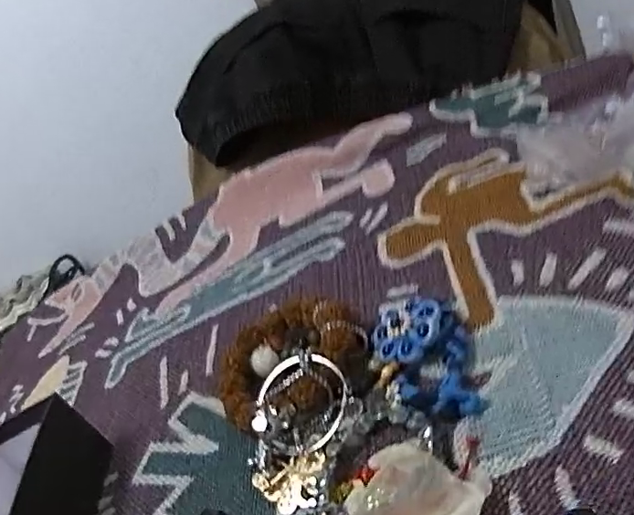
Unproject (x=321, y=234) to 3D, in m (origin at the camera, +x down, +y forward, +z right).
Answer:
(-0.018, 0.440, 0.003)

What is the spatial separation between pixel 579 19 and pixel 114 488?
177.1cm

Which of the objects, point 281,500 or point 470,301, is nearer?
point 281,500

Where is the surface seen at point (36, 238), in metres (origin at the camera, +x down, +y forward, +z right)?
(-0.115, 1.934, -1.052)

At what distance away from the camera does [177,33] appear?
5.304ft

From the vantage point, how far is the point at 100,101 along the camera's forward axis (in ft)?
5.61

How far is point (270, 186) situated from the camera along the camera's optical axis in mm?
539

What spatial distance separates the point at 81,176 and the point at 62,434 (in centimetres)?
170.3

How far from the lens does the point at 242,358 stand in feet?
1.06

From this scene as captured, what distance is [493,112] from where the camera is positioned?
46.4 centimetres

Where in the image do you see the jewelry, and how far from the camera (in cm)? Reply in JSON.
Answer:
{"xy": [348, 414], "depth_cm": 27.0}

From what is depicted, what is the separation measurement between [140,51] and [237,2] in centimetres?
33.4

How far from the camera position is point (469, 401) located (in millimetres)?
230

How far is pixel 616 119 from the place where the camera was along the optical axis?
0.25m

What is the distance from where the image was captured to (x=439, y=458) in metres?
0.22

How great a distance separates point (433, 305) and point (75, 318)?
45.0 cm

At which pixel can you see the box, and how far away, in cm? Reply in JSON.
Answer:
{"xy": [24, 509], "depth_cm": 25.8}

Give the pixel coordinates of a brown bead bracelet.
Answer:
(293,341)

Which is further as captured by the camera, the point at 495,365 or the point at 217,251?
the point at 217,251

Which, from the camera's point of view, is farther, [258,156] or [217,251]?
[258,156]
